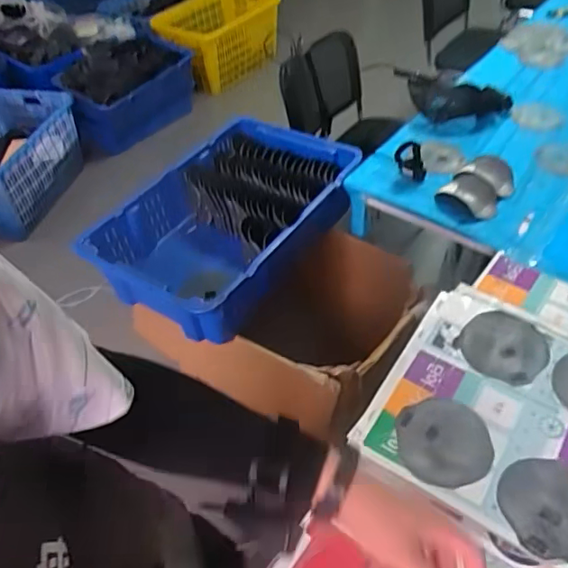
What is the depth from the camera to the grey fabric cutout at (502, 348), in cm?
93.6
